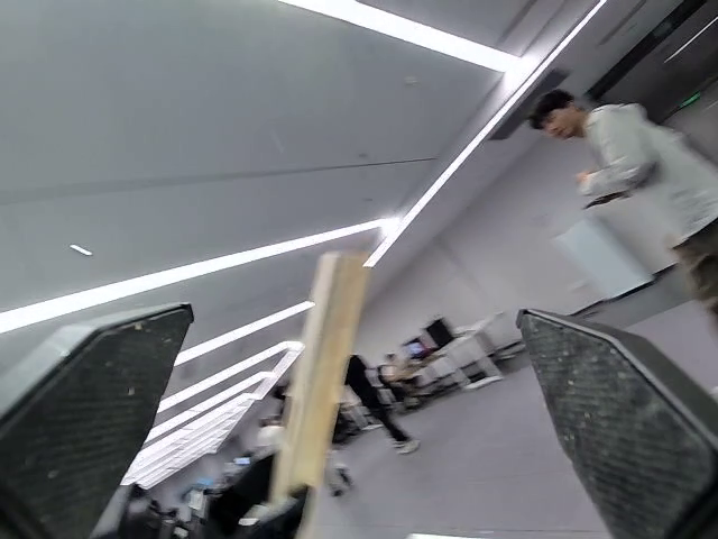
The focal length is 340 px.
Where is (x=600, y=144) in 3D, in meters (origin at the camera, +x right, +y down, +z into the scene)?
(0.985, -0.591, 1.375)

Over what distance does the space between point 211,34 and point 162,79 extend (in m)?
0.313

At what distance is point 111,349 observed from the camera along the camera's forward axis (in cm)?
7.1

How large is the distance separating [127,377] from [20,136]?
2.116 meters

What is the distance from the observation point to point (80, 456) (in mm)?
66

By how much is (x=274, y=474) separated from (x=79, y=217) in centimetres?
232.7

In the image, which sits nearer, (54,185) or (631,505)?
(631,505)

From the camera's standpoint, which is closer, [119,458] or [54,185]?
[119,458]

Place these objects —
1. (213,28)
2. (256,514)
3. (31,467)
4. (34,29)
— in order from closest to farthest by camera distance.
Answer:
(31,467), (256,514), (34,29), (213,28)

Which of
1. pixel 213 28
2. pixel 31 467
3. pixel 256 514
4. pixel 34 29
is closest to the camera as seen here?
pixel 31 467

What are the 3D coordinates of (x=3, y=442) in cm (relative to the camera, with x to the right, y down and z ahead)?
(-5.6, 2.4, 5.2)

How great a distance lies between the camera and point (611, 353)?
6.7cm

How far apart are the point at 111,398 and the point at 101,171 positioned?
226.9 centimetres

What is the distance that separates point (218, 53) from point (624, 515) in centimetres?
211.2

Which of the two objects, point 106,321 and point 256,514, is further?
point 256,514

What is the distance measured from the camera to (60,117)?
150.3 cm

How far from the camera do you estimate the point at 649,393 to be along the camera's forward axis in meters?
0.061

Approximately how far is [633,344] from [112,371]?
106 millimetres

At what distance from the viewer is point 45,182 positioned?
1.689m

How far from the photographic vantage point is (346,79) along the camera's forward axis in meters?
2.172

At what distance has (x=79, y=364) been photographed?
6.5 centimetres

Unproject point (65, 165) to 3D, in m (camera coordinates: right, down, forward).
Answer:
(-1.449, -0.622, 1.684)

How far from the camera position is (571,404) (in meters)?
0.079
